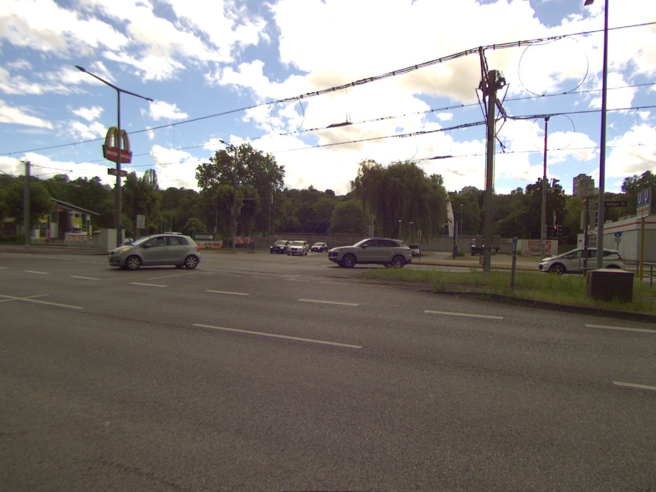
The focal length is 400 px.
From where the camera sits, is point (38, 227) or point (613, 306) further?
point (38, 227)

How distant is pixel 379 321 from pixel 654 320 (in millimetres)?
5178

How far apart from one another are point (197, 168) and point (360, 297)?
199 ft

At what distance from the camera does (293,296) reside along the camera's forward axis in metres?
9.95

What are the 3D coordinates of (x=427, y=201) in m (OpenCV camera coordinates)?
(14.78, -6.40, 60.30)

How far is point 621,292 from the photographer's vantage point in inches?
344

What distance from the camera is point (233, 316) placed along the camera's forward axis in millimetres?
7406

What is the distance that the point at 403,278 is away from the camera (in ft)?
49.6

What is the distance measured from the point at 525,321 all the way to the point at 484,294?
2683mm

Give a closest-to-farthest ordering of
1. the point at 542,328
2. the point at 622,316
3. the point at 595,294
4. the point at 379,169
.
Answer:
the point at 542,328 → the point at 622,316 → the point at 595,294 → the point at 379,169

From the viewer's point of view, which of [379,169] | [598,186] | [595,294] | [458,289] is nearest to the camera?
[595,294]

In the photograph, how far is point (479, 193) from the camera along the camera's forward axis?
16269 mm

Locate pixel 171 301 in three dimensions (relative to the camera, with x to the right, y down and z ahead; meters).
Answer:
(-3.49, 1.18, 8.97)

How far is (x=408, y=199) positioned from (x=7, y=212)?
2340 inches

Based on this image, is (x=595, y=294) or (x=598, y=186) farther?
(x=598, y=186)

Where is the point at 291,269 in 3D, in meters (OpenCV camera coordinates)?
(-1.67, 1.01, 18.45)

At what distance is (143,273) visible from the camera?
14493 millimetres

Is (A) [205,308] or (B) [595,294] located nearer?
(A) [205,308]

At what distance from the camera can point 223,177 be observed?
63.0m

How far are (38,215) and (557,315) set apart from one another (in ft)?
242

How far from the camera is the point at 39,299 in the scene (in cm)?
871

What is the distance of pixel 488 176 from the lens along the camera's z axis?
16126mm

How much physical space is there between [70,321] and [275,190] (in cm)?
6398
